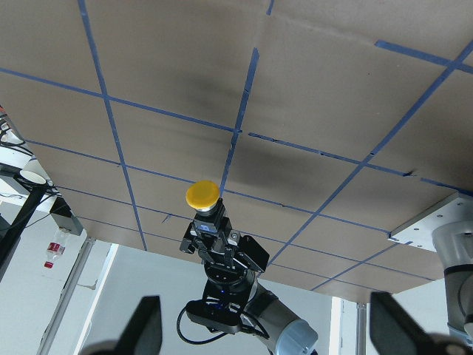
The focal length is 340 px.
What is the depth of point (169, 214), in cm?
102.4
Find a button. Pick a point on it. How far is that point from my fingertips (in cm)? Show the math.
Where the fingertips would meet: pixel (264, 303), depth ≈ 16.0 cm
Button: pixel (202, 194), depth ≈ 41.5 cm
Forward = object depth − fingertip depth = 41.5 − 16.0 = 25.5 cm
Right of the fingertips ≈ -5.7 cm
Down from the fingertips ≈ -3.6 cm
Straight-line distance = √(forward² + right² + down²) = √(25.5² + (-5.7)² + (-3.6)²) = 26.4 cm
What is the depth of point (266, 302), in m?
0.57
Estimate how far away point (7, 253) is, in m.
1.12
